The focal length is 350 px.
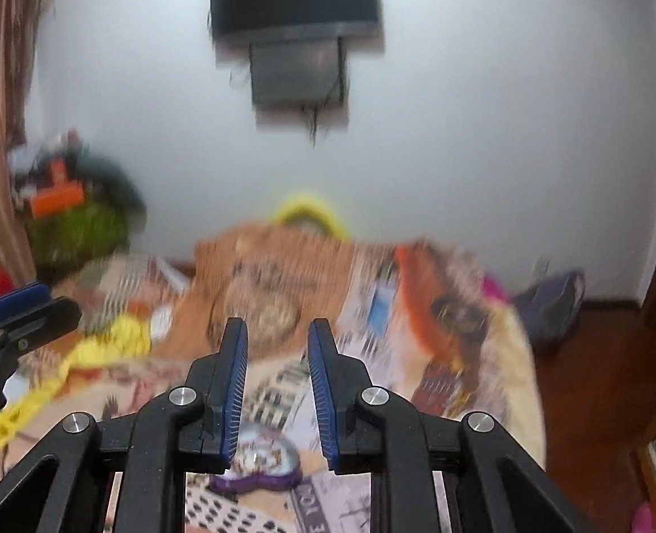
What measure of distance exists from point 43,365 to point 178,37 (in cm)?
151.1

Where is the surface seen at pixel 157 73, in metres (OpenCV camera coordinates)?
(-0.809, -0.948, 1.376)

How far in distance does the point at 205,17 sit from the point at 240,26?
23.6 cm

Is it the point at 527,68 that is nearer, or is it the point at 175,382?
the point at 175,382

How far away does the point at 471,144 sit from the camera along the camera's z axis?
1.372 metres

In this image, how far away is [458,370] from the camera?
0.639 metres

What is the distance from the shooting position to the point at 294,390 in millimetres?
472

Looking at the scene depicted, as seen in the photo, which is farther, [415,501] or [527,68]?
[527,68]

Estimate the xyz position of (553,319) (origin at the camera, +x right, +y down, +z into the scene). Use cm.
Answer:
(100.6, 24.6, 129.6)

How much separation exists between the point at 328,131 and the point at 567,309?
4.392 ft

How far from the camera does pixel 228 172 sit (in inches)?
61.61

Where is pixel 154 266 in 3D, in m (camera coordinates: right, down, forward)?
(-0.600, 0.007, 1.110)

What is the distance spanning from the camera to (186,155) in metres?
1.547

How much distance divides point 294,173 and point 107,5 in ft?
4.739

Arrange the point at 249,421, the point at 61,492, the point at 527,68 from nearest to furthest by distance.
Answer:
the point at 61,492 → the point at 249,421 → the point at 527,68

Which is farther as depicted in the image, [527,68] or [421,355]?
[527,68]

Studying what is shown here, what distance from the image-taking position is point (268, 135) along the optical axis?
1.467m

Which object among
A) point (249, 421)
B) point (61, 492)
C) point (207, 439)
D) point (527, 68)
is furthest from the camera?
point (527, 68)

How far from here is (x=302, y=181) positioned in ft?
5.067

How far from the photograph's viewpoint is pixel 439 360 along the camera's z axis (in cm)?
65.7

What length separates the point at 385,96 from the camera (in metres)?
1.338

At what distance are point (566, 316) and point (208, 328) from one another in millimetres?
1456

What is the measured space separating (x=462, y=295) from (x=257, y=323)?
0.480 m
